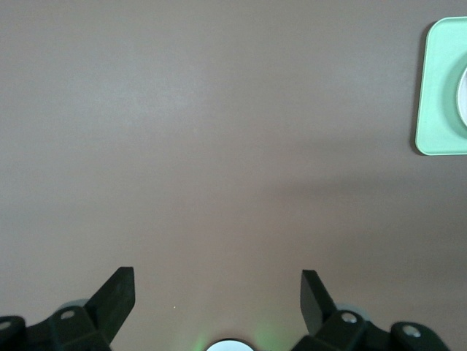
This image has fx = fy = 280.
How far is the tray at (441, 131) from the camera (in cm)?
55.2
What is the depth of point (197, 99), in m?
0.59
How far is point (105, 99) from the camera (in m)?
0.59
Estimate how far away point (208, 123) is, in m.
0.60
